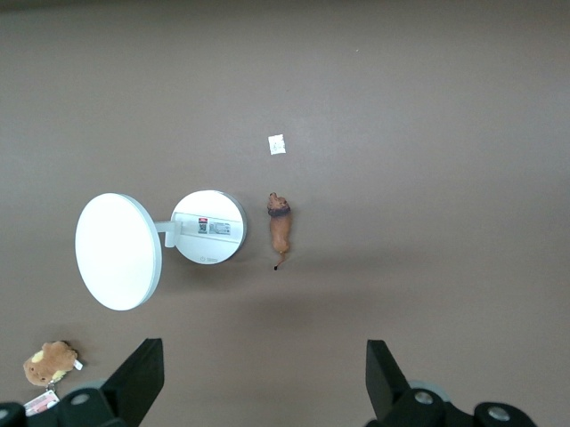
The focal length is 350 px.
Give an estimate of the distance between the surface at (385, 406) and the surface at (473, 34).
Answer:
596 millimeters
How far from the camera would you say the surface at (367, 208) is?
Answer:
561 millimeters
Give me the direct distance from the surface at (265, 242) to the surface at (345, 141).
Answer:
208 millimeters
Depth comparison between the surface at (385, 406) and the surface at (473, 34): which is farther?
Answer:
the surface at (473, 34)
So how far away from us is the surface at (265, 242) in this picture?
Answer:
573 millimeters
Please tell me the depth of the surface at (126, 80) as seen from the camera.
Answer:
560 millimeters
